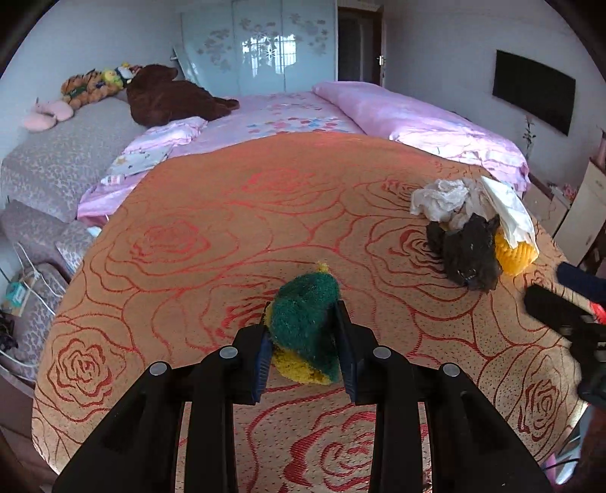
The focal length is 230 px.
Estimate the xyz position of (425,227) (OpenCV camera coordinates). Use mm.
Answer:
(115, -24, 198)

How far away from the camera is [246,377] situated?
0.220 ft

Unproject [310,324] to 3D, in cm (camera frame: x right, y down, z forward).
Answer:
(0.3, 3.1, 9.9)

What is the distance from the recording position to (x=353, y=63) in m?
2.721

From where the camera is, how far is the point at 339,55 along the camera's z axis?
261.2 cm

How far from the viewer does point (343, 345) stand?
0.084 metres

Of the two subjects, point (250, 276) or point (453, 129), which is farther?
point (453, 129)

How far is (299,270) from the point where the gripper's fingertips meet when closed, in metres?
0.038

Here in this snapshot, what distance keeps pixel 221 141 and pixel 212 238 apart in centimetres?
79.1

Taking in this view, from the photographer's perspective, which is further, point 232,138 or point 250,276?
point 232,138

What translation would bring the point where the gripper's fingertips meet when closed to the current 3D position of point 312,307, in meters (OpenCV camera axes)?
(0.005, -0.010, -0.026)

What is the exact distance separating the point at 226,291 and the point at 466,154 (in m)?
0.852

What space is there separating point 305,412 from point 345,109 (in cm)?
116.7

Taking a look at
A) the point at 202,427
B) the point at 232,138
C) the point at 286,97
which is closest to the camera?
the point at 202,427

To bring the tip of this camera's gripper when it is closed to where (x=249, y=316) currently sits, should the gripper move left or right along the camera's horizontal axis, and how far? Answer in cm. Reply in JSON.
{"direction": "left", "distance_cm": 3.3}

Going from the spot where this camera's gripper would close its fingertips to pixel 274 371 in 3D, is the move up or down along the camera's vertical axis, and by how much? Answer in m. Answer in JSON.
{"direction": "down", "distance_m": 0.028}

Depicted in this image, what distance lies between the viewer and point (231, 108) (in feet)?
4.384

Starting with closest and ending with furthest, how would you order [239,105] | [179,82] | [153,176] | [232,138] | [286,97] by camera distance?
[153,176] < [232,138] < [179,82] < [239,105] < [286,97]

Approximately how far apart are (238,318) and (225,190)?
6.18 inches

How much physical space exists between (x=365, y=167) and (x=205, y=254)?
0.743 ft

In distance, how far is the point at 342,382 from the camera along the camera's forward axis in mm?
108

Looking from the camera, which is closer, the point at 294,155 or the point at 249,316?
the point at 249,316

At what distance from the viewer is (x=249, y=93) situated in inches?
111.37

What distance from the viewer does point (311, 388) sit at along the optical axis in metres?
0.106

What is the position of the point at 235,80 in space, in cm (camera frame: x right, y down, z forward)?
(-98.8, -252.3, 263.8)

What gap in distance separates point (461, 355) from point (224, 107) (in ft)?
5.176

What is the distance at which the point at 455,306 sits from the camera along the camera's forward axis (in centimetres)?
13.8
